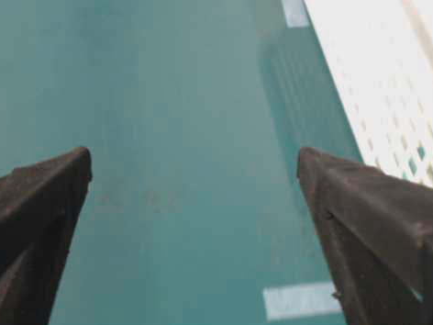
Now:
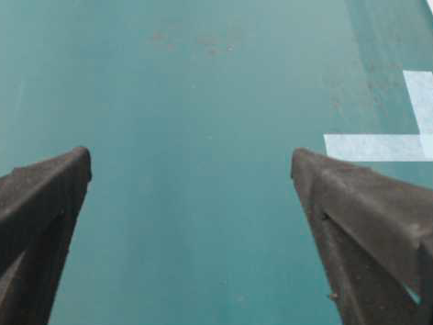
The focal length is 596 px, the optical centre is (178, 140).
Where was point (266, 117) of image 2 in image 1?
[210, 280]
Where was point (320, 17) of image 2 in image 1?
[256, 159]
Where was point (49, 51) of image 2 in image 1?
hidden
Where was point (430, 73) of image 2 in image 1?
hidden
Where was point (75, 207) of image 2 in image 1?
on the gripper
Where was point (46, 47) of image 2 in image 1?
hidden
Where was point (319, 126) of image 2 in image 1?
[258, 283]
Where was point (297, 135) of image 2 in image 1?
[239, 296]
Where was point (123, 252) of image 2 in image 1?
out of view
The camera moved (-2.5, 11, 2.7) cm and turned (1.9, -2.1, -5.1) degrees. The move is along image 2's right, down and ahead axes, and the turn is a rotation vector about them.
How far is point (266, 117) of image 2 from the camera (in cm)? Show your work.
Match in image 1: (210, 280)
Lens distortion: small
Corrected for the turn = (210, 280) rotated by (-1.9, 2.1, 5.1) degrees = (219, 305)
Disparity in y = 305 − 117 = 188 px
Pixels from centre = 305 − 140 = 165 px
Depth = (focal length × move down − pixels from centre × move ahead) / disparity = (596 × 11 − 165 × 2.7) / 188 = (6556 − 445.5) / 188 = 6110.5 / 188 = 32.5 cm
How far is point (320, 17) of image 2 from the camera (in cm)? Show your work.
Match in image 1: (256, 159)
Lens distortion: small
Corrected for the turn = (256, 159) rotated by (-1.9, 2.1, 5.1) degrees = (276, 187)
Disparity in y = 187 − 17 = 170 px
Pixels from centre = 187 − 140 = 47 px
Depth = (focal length × move down − pixels from centre × move ahead) / disparity = (596 × 11 − 47 × 2.7) / 170 = (6556 − 126.9) / 170 = 6429.1 / 170 = 37.8 cm
